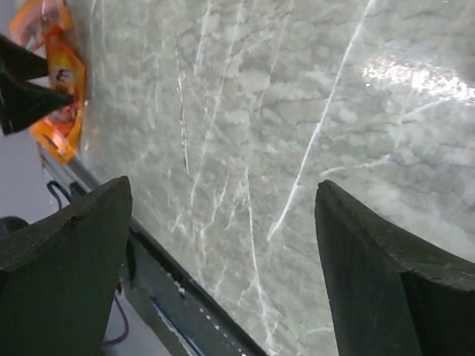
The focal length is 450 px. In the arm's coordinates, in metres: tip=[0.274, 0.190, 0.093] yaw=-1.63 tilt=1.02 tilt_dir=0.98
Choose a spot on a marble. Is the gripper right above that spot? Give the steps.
Marble: pixel (373, 26)
Spot straight below the gripper: (380, 131)
Gap right in the image ≈ -0.010 m
Gap up in the image ≈ 0.044 m
Image right, in the arm's axes = (cos(yaw), sin(yaw)) = (cos(-1.63), sin(-1.63)) = (-0.059, -0.998)
Image up, in the arm's axes = (-sin(yaw), cos(yaw)) = (0.998, -0.059)
Move = gap right × image right + gap up × image up = -0.010 × (-0.059, -0.998) + 0.044 × (0.998, -0.059) = (0.045, 0.007) m
Goal = tip + move = (0.274, 0.190) + (0.045, 0.007) = (0.319, 0.197) m
Length of the move = √(0.045² + 0.007²) = 0.046 m
Lined up (within 0.02 m)? 0.046 ≥ 0.02, so no
